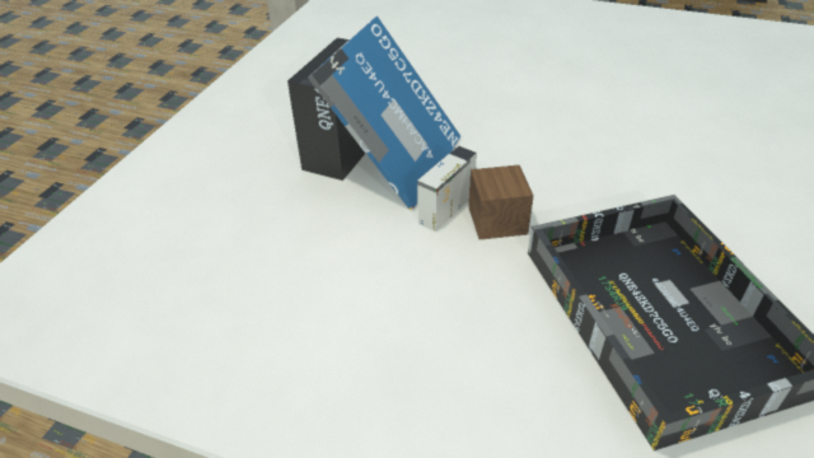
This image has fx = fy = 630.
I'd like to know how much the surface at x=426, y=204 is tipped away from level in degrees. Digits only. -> 90
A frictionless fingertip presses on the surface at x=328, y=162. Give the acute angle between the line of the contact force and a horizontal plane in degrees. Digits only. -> 0
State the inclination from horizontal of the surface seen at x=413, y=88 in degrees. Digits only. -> 52
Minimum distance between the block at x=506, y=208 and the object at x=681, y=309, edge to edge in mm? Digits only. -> 17
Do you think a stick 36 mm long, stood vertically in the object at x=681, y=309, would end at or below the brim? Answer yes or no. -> no
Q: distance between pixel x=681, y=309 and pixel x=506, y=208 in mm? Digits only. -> 125
